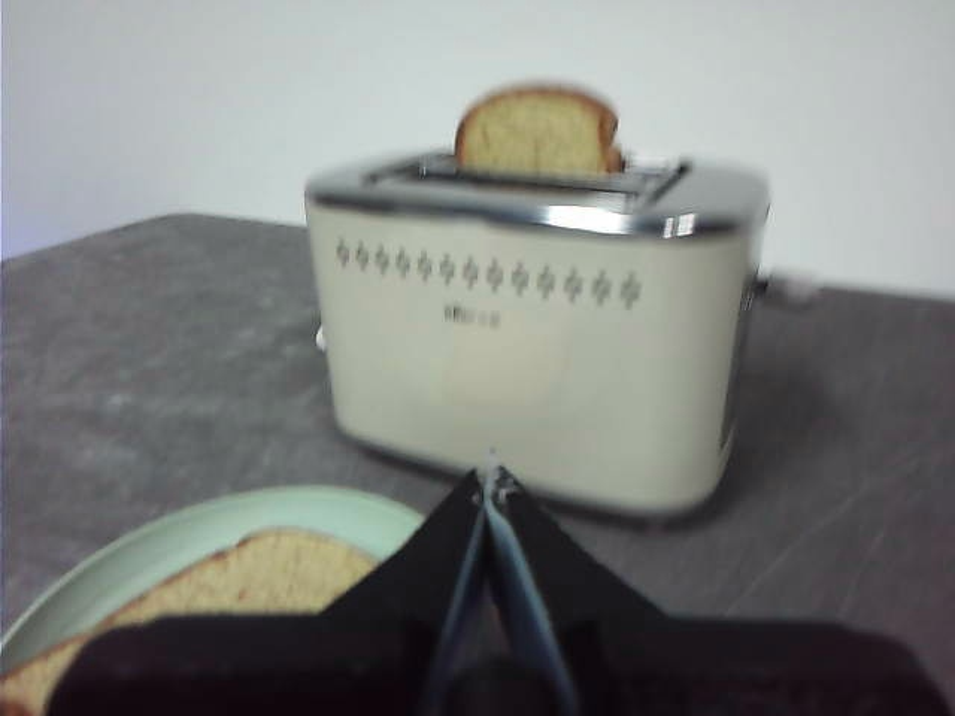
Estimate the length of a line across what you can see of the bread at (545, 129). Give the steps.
Physical span ≈ 9.0 cm
Edges: (458, 129), (615, 129)
Span in the image = 615 − 458 = 157 px
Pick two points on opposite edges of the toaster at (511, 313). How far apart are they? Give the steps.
Physical span ≈ 23.0 cm
Edges: (316, 283), (739, 349)
Span in the image = √((739 − 316)² + (349 − 283)²) = 428 px
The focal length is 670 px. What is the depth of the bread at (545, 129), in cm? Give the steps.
Distance = focal length × physical span / span in the image = 670 × 9.0 / 157 = 38.4 cm
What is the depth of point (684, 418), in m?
0.330
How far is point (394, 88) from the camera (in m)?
0.773
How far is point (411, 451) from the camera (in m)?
0.406
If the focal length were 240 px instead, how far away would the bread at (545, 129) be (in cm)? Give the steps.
Distance = focal length × physical span / span in the image = 240 × 9.0 / 157 = 13.8 cm
